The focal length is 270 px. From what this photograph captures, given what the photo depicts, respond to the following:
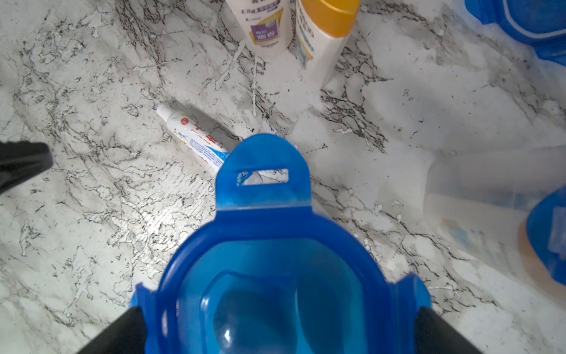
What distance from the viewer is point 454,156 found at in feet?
0.741

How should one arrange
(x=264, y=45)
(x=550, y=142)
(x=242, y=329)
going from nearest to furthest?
(x=242, y=329), (x=264, y=45), (x=550, y=142)

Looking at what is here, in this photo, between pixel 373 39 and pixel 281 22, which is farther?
pixel 373 39

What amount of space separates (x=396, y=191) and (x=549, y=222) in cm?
13.2

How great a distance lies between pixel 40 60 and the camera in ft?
0.808

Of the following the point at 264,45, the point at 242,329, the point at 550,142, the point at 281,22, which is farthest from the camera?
the point at 550,142

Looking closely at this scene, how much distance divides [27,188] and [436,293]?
0.378 metres

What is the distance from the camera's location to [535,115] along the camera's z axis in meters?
0.227

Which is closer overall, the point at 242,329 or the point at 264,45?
the point at 242,329

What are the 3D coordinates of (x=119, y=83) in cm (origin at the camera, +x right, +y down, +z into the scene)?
(-14.8, -7.9, 24.4)

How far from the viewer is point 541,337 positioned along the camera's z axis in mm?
233

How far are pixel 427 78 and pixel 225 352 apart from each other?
23.9 cm

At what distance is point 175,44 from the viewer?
0.788 ft

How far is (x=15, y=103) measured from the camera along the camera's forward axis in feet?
0.816

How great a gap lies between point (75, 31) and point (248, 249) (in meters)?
0.274

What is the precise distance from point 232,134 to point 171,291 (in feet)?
0.532

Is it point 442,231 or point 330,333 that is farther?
point 442,231

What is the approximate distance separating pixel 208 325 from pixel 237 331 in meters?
0.010

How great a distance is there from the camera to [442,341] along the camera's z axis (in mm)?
81

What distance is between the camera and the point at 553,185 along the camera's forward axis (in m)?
0.108

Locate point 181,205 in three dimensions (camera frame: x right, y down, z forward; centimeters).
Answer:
(-9.2, 2.4, 24.4)

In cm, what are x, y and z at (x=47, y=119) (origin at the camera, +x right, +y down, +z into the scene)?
(-21.7, -4.9, 24.8)

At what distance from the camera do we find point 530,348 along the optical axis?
0.767 feet
